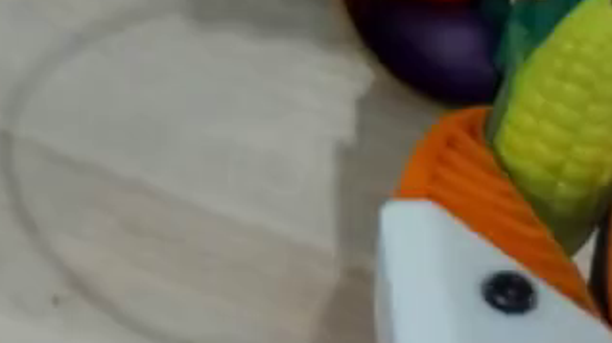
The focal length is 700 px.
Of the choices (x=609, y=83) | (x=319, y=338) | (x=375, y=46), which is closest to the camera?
(x=609, y=83)

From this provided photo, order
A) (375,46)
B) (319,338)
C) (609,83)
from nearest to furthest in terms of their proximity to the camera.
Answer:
(609,83) → (375,46) → (319,338)

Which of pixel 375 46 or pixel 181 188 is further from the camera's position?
pixel 181 188

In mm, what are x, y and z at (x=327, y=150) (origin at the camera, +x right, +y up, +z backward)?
(12, 12, -386)

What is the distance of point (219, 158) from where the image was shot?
38.6 cm

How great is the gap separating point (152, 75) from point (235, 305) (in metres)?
0.13

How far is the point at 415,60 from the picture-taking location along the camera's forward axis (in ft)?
1.09

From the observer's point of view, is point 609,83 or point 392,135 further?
point 392,135

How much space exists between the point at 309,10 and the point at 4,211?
0.20 meters

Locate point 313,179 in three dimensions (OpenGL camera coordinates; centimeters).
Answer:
(0.5, -0.4, -38.6)

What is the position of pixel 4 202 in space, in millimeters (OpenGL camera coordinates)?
(-158, -16, -386)

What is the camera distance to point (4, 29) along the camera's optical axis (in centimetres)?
38.8

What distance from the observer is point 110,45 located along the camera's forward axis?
1.271 feet

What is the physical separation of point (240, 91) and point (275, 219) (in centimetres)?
7.3

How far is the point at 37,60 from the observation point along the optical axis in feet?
1.27

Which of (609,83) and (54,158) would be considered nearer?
(609,83)

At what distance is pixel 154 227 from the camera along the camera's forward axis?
0.39 meters

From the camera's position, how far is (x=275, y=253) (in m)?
0.39

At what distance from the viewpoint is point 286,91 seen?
0.39 m

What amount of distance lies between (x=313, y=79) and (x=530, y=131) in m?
0.23

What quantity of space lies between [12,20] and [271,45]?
5.47 inches

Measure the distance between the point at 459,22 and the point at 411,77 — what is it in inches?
1.38

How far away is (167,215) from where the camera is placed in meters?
0.39
